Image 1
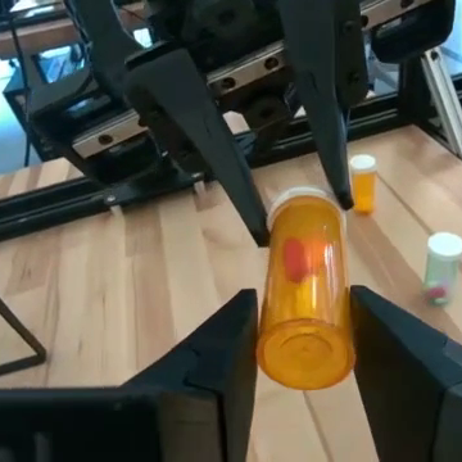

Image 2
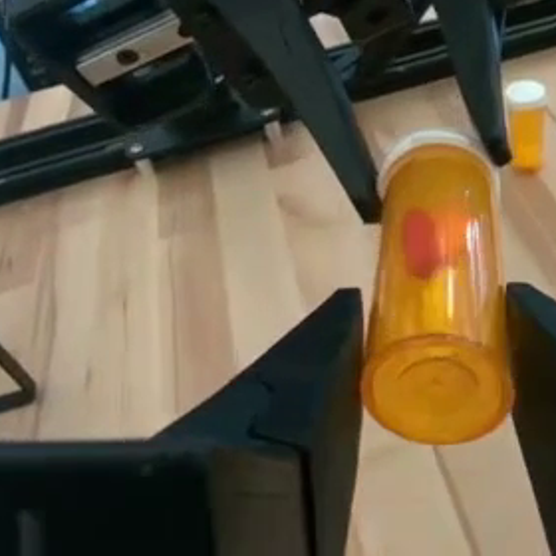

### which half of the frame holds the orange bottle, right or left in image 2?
Right.

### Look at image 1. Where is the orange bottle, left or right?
Right.

